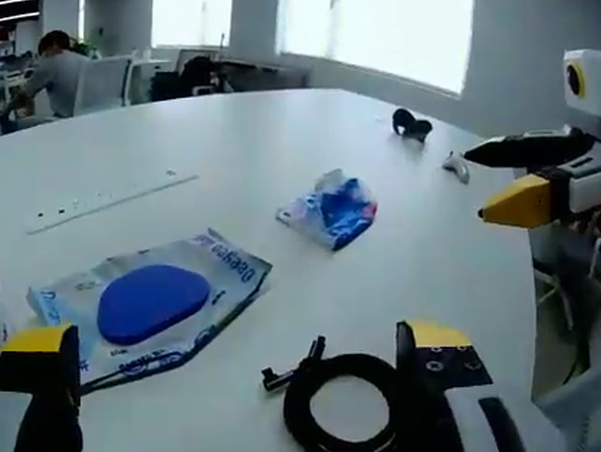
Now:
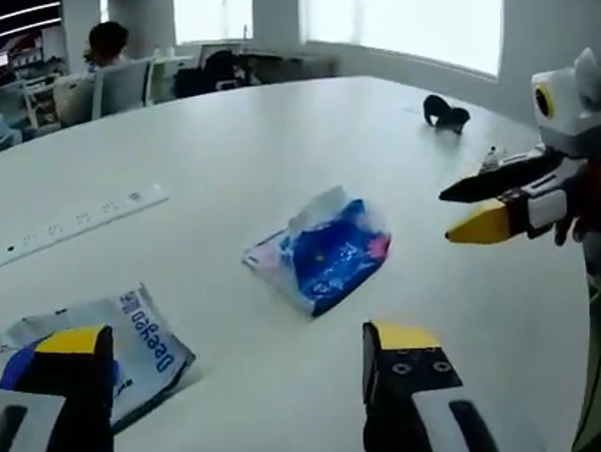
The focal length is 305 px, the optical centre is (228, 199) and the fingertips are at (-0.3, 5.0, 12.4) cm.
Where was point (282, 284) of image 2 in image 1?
[310, 229]
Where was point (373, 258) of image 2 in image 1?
[366, 217]
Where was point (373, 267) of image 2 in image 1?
[367, 223]
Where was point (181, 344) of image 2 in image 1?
[261, 260]
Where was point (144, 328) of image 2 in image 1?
[225, 255]
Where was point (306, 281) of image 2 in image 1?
[326, 228]
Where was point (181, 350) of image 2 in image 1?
[261, 264]
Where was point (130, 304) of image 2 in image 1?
[205, 242]
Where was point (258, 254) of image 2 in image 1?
[289, 210]
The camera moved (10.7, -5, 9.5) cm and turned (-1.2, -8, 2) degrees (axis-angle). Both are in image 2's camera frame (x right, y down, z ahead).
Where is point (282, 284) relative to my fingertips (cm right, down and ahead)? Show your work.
In image 1: (310, 229)
Lens distortion: small
Without the rotation = (310, 229) rotated by (1.2, 8, -2) degrees = (359, 220)
Parallax in x = 359 - 282 = 77 px
Pixels from centre = 359 - 228 = 131 px
Depth = (focal length * move right - pixels from centre * move ahead) / parallax = (305 * 10.7 - 131 * 9.5) / 77 = (3263.5 - 1244.5) / 77 = 2019 / 77 = 26.2 cm
Right of the camera: about 4.9 cm
Down from the camera: about 7.5 cm
From the fingertips = (right, down, depth) - fingertips = (4.9, 7.5, 26.2) - (-0.3, 5.0, 12.4) = (5.2, 2.5, 13.8) cm
Between the fingers? no
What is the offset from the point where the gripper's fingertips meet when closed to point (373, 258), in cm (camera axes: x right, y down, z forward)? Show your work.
In image 1: (366, 217)
Lens distortion: too large to triangulate
Estimated depth: about 28.2 cm
Right of the camera: about 14.8 cm
Down from the camera: about 6.0 cm
From the fingertips = (right, down, depth) - fingertips = (14.8, 6.0, 28.2) - (-0.3, 5.0, 12.4) = (15.1, 1.0, 15.8) cm
Between the fingers? no
